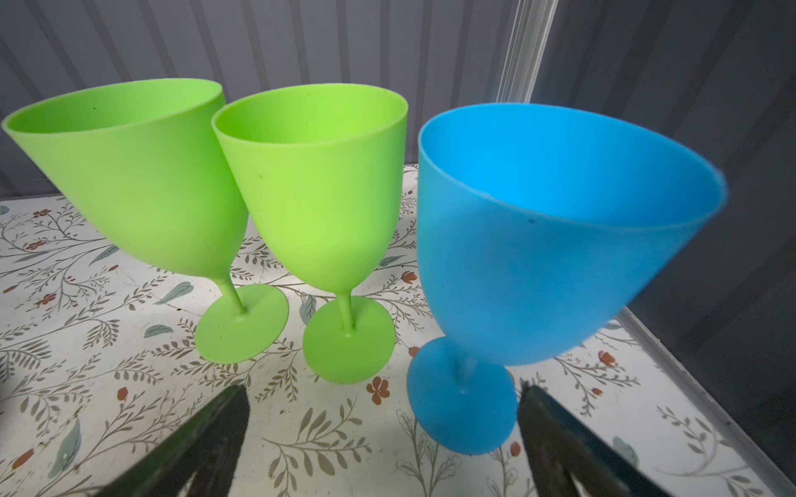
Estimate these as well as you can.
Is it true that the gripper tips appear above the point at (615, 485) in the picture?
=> Yes.
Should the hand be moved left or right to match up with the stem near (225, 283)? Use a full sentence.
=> For alignment with the stem near (225, 283), the direction of travel is left.
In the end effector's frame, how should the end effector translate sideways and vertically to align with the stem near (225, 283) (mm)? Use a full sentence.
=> Aligning the claw with the stem near (225, 283) in the tool frame takes 119 millimetres to the left and 28 millimetres down.
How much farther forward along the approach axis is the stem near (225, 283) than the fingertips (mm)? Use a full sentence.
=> Ignoring sideways offset, the stem near (225, 283) is ahead of the fingertips along the tool axis by 107 millimetres.
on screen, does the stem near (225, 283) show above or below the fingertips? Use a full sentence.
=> In the image, the stem near (225, 283) is above the fingertips.
